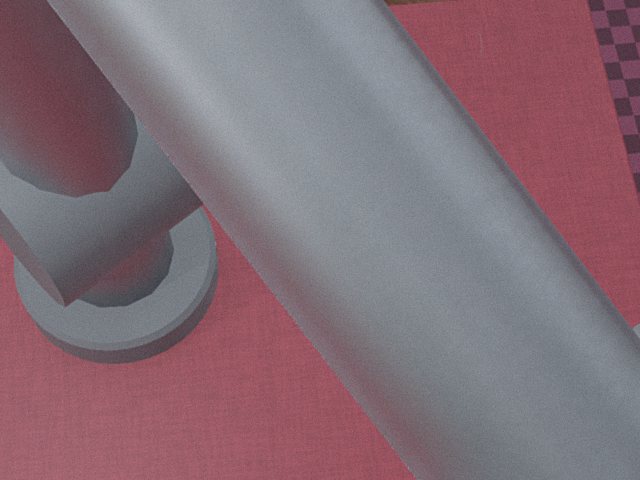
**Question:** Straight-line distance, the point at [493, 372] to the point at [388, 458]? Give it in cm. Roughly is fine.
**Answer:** It comes to 47 cm.

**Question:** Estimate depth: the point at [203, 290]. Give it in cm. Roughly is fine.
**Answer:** Close to 81 cm.

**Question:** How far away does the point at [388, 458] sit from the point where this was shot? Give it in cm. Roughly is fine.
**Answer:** 79 cm, roughly.

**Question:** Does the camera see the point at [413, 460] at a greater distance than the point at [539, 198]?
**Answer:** No.

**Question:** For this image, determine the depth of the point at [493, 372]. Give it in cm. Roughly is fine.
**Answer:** It's 33 cm away.

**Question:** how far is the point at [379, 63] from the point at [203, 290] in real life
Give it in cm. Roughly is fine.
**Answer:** It's about 49 cm.

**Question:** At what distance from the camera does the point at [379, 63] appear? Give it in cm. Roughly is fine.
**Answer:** It's about 33 cm away.

